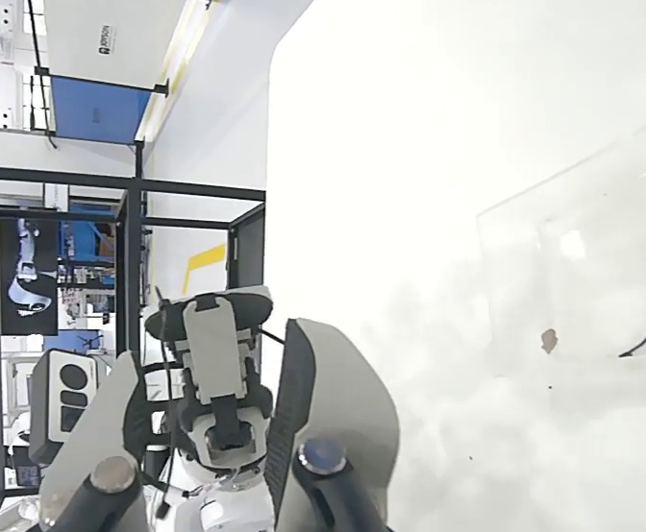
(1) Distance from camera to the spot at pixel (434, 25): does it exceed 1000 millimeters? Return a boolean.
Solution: false
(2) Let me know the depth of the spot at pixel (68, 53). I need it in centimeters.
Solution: 335.5 centimeters
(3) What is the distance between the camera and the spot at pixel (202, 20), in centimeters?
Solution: 316.6 centimeters
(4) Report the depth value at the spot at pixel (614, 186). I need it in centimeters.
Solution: 26.8 centimeters
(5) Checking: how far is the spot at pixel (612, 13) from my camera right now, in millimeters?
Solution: 275 millimeters
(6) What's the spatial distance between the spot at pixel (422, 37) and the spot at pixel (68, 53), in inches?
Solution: 151.0 inches
